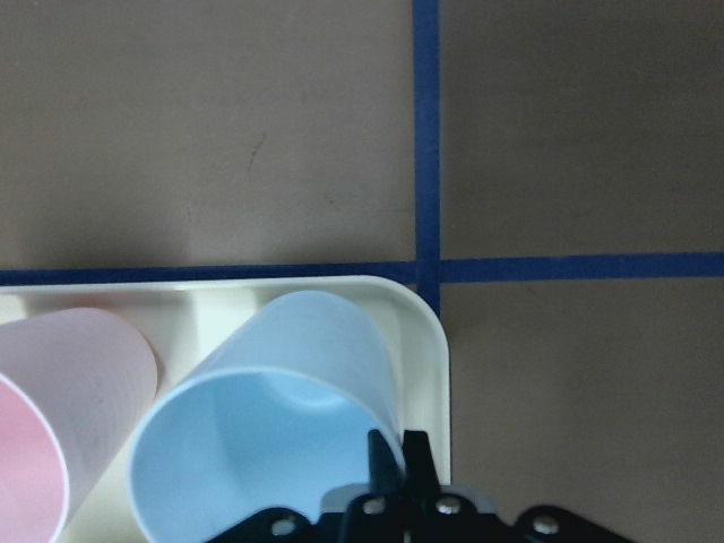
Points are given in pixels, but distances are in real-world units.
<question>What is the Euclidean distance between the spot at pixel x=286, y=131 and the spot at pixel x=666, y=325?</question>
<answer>17.6 centimetres</answer>
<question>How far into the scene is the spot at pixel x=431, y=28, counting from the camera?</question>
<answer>20.0 centimetres</answer>
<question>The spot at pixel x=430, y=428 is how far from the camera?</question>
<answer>23.0 centimetres</answer>
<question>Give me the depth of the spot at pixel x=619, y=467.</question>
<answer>23.2 centimetres</answer>
